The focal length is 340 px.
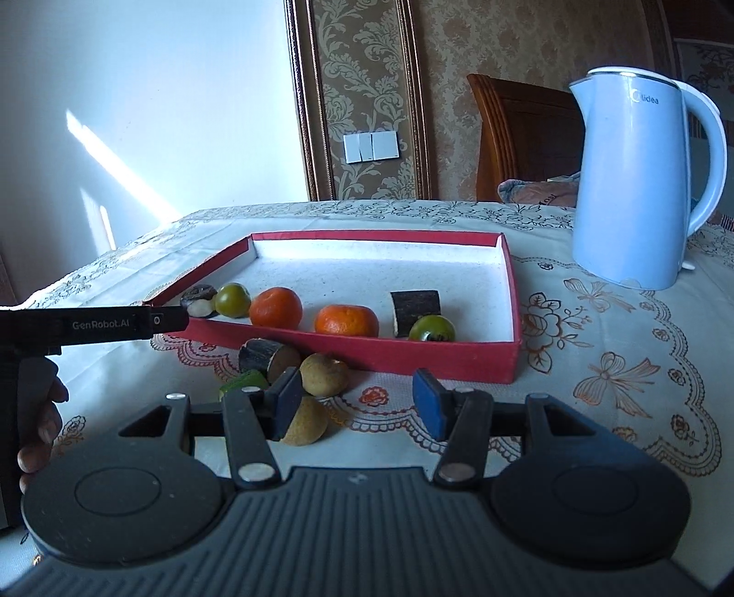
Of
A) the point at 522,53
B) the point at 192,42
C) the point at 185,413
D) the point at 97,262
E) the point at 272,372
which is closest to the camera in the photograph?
the point at 185,413

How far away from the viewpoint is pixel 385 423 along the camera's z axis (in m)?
0.187

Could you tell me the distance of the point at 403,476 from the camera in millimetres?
55

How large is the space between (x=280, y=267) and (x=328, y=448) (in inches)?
10.86

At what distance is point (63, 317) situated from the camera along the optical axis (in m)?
0.127

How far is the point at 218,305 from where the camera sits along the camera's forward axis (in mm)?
304

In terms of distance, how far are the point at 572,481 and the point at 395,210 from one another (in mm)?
586

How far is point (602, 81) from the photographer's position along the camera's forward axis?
23.5 centimetres

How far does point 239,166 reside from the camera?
96.0 centimetres

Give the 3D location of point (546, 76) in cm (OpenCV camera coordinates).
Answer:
(86.1, -97.5, 114.9)

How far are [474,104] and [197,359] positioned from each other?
1278mm

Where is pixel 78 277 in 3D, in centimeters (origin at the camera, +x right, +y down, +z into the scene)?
(-56.6, -2.7, 52.3)

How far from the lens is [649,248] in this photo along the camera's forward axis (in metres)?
0.256

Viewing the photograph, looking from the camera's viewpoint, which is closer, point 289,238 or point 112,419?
point 112,419

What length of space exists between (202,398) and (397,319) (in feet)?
0.498

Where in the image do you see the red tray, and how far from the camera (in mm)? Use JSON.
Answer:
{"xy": [459, 360], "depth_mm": 199}

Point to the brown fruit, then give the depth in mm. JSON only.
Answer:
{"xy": [324, 374], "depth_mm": 204}

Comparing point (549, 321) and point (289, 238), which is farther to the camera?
point (289, 238)

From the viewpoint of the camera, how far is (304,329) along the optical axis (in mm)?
285
